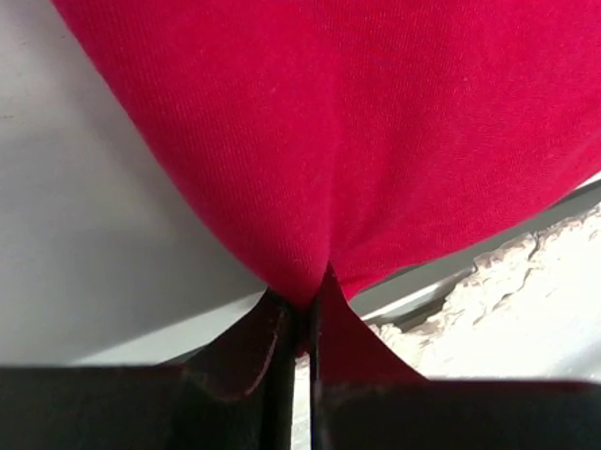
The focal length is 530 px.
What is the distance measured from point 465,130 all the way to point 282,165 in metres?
0.053

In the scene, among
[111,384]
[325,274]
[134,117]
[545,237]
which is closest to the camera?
[111,384]

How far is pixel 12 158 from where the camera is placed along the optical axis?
3.60 inches

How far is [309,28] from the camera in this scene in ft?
0.312

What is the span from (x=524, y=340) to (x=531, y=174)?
14.5 cm

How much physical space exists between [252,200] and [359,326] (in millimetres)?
34

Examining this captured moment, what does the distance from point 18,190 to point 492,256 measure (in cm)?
16.0

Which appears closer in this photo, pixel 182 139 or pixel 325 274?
pixel 182 139

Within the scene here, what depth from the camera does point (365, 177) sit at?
126mm

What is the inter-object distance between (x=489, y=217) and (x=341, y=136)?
2.95 inches

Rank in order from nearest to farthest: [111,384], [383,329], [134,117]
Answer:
1. [111,384]
2. [134,117]
3. [383,329]

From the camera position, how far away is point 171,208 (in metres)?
0.115

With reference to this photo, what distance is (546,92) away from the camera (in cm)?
13.6

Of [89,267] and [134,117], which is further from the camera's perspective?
[89,267]

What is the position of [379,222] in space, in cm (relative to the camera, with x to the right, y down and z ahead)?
(2.1, -0.1, 14.0)

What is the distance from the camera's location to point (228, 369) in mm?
79

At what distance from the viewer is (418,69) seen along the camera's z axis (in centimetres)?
11.1

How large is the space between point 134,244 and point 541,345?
0.260 m

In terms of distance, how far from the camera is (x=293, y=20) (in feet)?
0.304

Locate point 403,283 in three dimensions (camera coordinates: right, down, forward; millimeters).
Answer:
(35, 20, 177)

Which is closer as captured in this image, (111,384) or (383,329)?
(111,384)

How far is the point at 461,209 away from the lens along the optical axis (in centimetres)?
15.5

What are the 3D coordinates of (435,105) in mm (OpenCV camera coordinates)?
(32, -28, 120)
